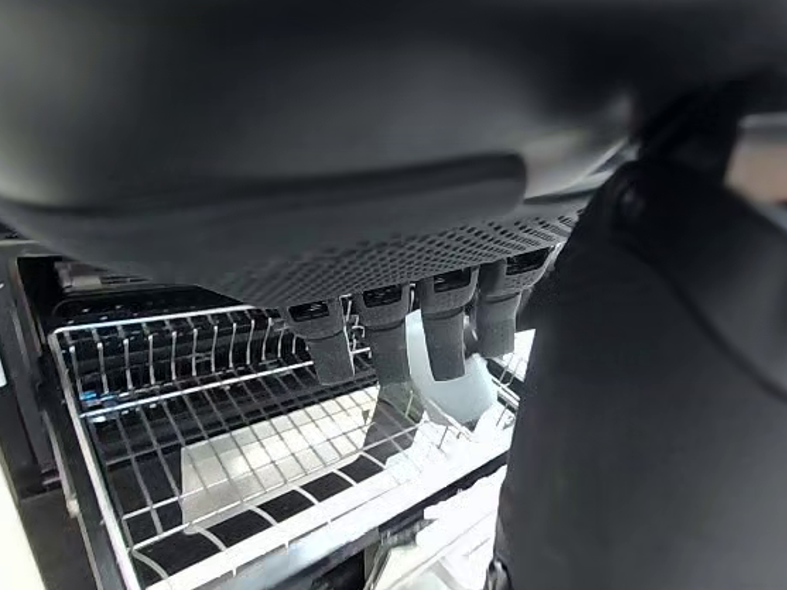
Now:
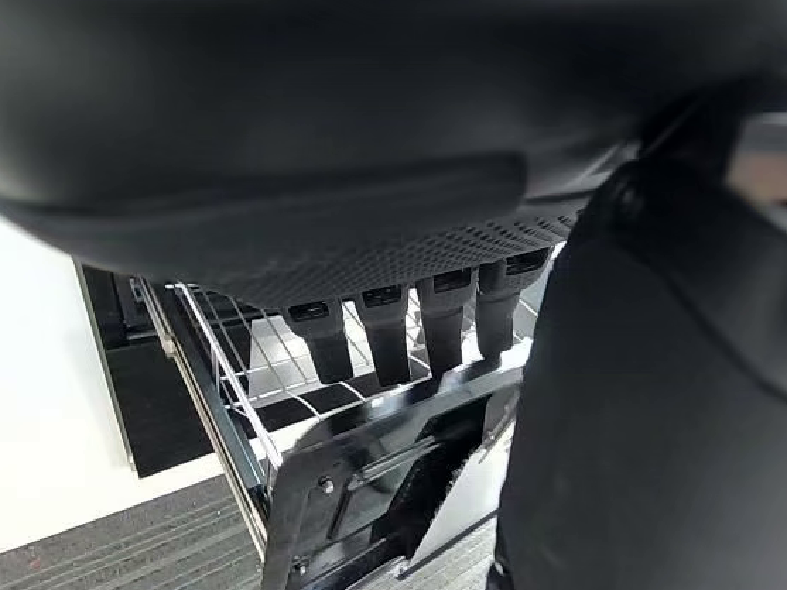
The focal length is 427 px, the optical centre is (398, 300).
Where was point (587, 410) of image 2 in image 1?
on the gripper
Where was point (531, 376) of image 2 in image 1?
on the gripper
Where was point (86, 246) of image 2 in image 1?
on the gripper
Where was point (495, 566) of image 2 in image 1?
on the gripper
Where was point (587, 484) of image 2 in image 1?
on the gripper
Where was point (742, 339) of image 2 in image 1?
on the gripper
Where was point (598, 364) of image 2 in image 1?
on the gripper
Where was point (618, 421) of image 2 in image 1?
on the gripper
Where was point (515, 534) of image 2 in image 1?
on the gripper
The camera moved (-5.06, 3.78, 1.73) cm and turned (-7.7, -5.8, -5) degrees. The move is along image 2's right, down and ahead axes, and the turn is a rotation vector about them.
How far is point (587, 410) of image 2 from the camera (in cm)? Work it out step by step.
Match in image 1: it moves with the camera, so can't triangulate
Depth by eye ≈ 6.6 cm
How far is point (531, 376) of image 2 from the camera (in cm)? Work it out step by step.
Match in image 1: it moves with the camera, so can't triangulate
Depth by eye ≈ 7.7 cm
